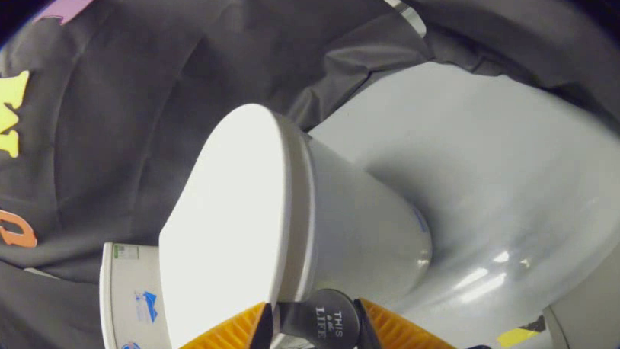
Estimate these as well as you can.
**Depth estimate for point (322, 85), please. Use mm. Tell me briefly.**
Estimated at 946 mm.

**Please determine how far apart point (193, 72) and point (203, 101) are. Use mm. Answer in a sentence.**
My estimate is 143 mm.

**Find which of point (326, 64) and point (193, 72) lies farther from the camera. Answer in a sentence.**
Point (326, 64), it's more distant.

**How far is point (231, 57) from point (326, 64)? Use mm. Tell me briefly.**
Approximately 368 mm.

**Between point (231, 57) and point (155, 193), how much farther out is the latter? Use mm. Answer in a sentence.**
My estimate is 209 mm.

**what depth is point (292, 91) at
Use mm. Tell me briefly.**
Close to 933 mm.

